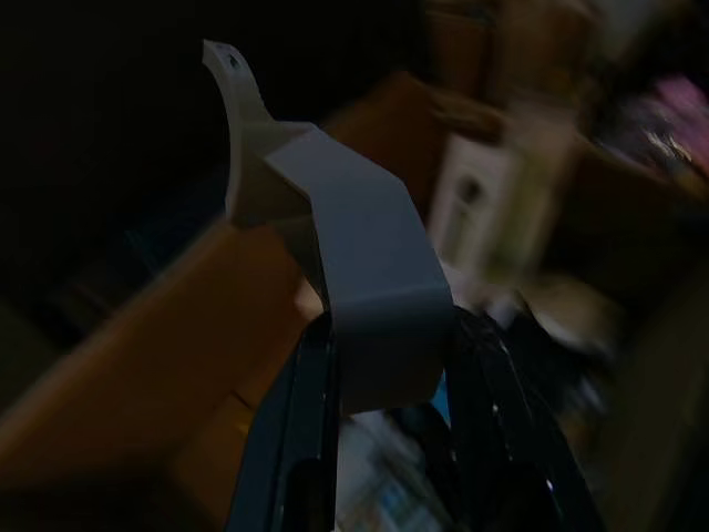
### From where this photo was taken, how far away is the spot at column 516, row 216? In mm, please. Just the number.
336

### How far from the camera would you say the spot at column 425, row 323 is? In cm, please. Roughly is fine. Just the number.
9

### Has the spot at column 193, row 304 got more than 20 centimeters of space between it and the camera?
yes

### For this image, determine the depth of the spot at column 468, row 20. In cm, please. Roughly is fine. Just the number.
85

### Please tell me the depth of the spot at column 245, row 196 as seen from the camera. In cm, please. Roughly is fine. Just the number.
13

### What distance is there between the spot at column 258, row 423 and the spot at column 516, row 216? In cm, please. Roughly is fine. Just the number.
30

